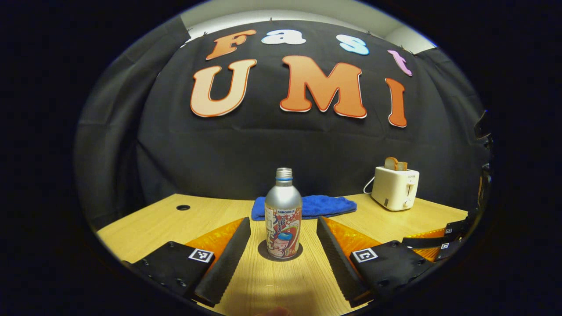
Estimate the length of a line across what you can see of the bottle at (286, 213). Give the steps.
Real span ~ 5.7 cm
Endpoints: (264, 213), (301, 213)
Span in the image = 301 - 264 = 37 px
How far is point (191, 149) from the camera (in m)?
0.492
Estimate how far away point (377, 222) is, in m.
0.307
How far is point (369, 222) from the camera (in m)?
0.315
